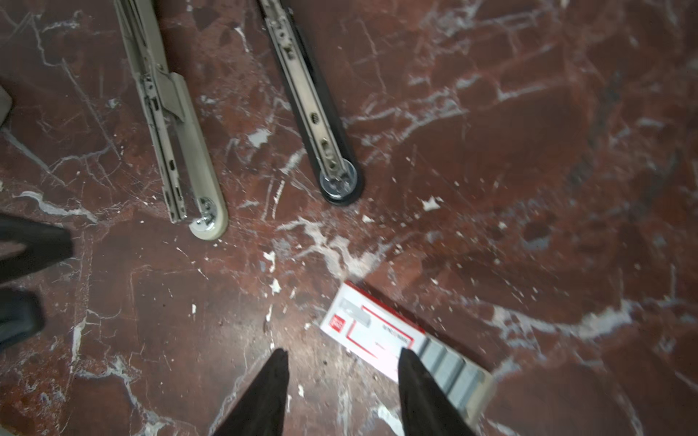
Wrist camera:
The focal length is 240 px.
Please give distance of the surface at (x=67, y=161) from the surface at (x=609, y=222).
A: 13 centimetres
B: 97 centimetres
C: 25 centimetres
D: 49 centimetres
D
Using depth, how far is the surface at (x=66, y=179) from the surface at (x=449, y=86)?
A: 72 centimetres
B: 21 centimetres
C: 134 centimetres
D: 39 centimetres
D
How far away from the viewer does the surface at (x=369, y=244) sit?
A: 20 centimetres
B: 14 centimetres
A
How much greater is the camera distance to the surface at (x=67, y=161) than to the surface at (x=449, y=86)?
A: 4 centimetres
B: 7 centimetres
B
